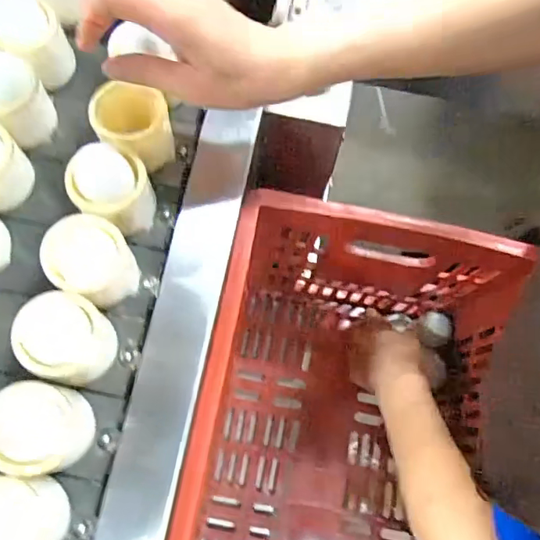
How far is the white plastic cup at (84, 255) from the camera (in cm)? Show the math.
Opposite edges: (39, 261), (136, 261)
Actual size ≈ 7.6 cm
Size in the image = 136 − 39 = 97 px
Focal length ≈ 490 px
Distance = focal length × actual size ÷ size in the image = 490 × 7.6 ÷ 97 = 38.4 cm
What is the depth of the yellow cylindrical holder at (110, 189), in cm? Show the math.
Opposite edges: (125, 149), (125, 236)
Actual size ≈ 7.2 cm
Size in the image = 236 − 149 = 87 px
Distance = focal length × actual size ÷ size in the image = 490 × 7.2 ÷ 87 = 40.6 cm
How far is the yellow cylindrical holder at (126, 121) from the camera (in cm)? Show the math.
Opposite edges: (148, 87), (148, 172)
Actual size ≈ 7.2 cm
Size in the image = 172 − 87 = 85 px
Distance = focal length × actual size ÷ size in the image = 490 × 7.2 ÷ 85 = 41.5 cm
